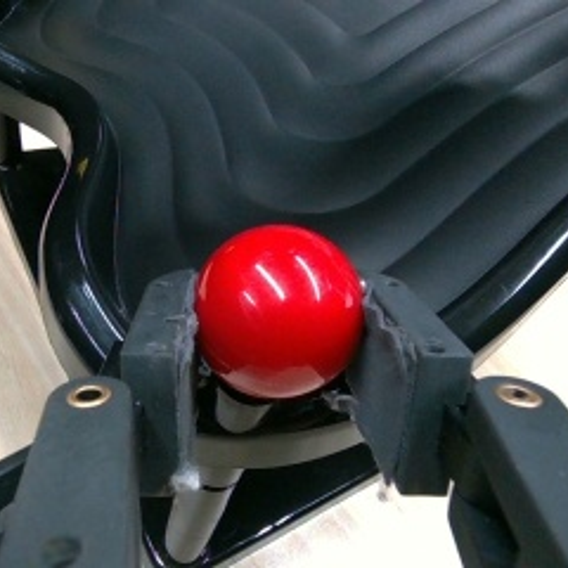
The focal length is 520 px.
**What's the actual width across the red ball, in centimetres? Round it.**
3

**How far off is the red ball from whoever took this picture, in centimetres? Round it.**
9

